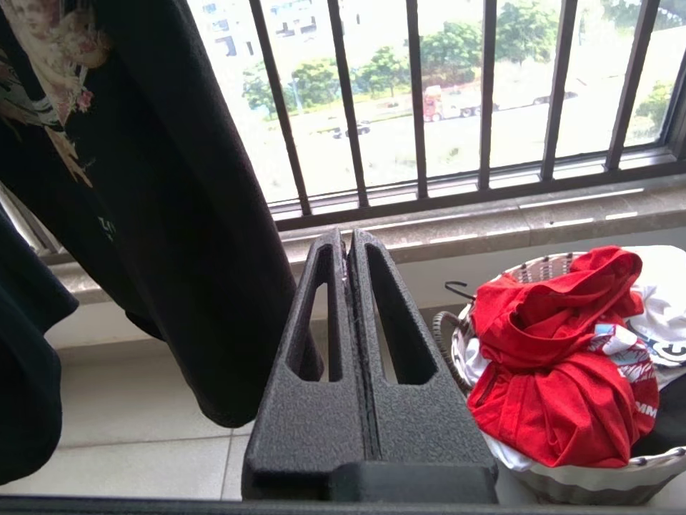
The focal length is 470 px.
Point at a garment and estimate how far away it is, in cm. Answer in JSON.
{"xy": [556, 403], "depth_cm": 56.3}
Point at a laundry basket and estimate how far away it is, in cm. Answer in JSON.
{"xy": [578, 485], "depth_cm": 62.6}
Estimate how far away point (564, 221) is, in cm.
94.0
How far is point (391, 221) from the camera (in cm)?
104.2
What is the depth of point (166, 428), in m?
1.11
